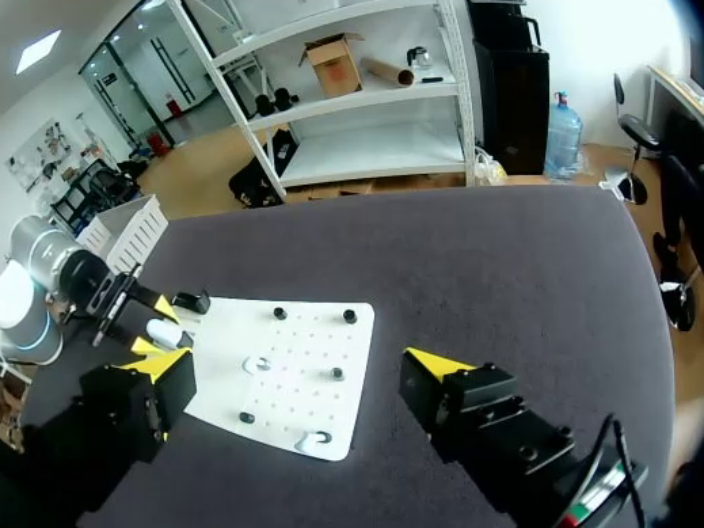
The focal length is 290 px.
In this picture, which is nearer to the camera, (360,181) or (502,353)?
(502,353)

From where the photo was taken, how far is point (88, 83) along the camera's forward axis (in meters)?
2.410

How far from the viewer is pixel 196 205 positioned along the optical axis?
2224mm

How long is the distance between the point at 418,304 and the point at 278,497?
0.767 feet

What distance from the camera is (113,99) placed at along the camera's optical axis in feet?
8.402

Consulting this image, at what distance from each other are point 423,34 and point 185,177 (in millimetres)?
2817

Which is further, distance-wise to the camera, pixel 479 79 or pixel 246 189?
pixel 246 189

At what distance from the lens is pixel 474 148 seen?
123.3 cm

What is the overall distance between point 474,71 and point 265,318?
1.721 m

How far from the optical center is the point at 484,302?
27.0 centimetres

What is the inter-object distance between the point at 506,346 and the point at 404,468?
14.1 centimetres

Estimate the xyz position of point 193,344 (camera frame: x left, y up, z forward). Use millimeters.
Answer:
(196, -104, 312)

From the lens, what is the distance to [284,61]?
4.594 feet

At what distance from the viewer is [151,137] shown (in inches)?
133.52

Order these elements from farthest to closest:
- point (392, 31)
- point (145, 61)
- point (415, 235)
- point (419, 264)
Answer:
point (145, 61)
point (392, 31)
point (415, 235)
point (419, 264)

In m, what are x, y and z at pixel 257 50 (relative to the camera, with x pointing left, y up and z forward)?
(0.535, 1.336, 1.354)

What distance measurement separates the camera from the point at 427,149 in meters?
1.482

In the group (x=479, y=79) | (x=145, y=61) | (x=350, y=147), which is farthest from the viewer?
(x=145, y=61)

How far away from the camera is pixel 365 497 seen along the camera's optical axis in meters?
0.182

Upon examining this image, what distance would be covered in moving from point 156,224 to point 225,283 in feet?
0.965

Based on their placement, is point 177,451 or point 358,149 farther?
point 358,149

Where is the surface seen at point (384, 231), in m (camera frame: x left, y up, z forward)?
(-0.042, 0.041, 0.363)

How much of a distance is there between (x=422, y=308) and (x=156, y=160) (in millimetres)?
4973
